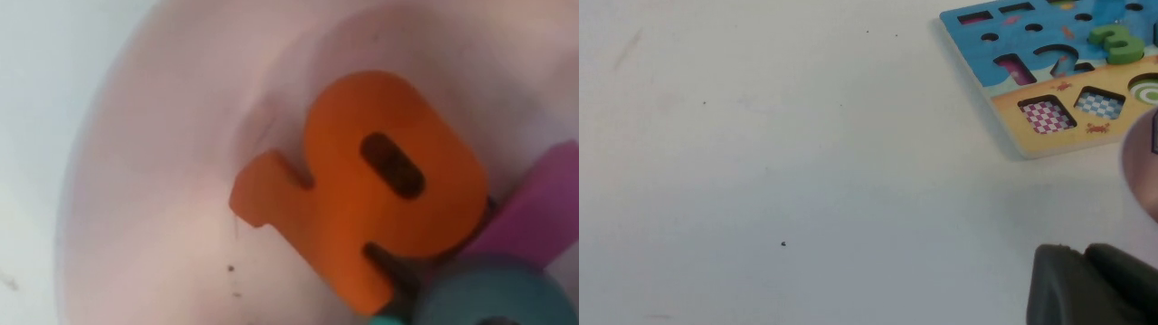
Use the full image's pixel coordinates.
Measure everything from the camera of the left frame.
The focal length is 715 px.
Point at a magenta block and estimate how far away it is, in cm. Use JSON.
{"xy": [553, 205], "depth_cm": 12.5}
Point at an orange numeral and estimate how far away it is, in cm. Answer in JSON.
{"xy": [363, 186], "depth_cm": 13.0}
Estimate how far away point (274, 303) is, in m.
0.151
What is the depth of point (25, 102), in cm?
15.7
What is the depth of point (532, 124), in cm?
13.5
